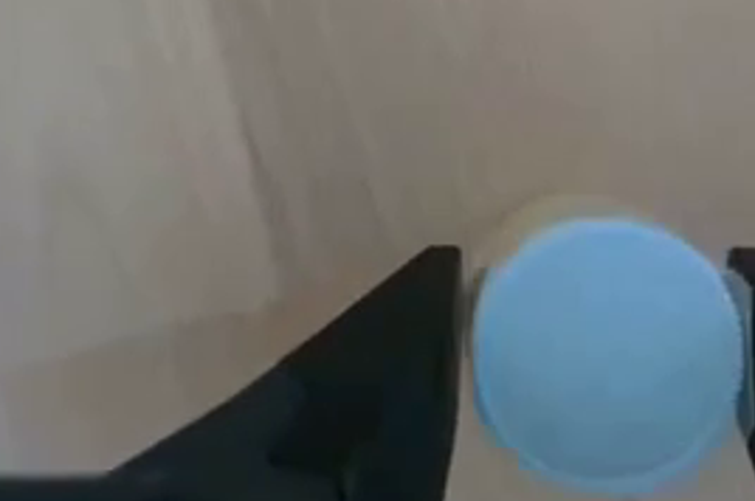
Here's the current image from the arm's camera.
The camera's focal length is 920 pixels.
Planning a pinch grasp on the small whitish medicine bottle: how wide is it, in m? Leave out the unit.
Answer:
0.026
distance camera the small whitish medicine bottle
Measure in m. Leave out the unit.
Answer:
0.086
